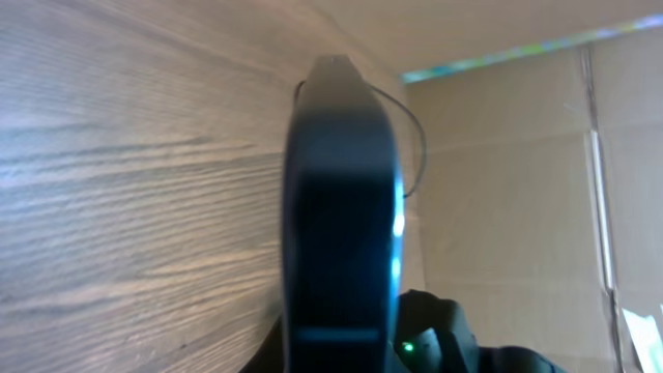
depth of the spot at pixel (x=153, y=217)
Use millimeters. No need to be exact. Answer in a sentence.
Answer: The distance from the camera to the spot at pixel (x=153, y=217) comes out to 286 millimeters.
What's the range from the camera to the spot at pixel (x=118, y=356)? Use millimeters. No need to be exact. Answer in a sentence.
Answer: From where the picture was taken, the spot at pixel (x=118, y=356) is about 251 millimeters away.
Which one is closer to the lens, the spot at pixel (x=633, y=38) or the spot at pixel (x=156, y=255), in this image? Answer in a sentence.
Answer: Of the spot at pixel (x=633, y=38) and the spot at pixel (x=156, y=255), the shallower in depth is the spot at pixel (x=156, y=255).
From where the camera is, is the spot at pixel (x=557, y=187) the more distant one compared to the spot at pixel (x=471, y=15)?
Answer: yep
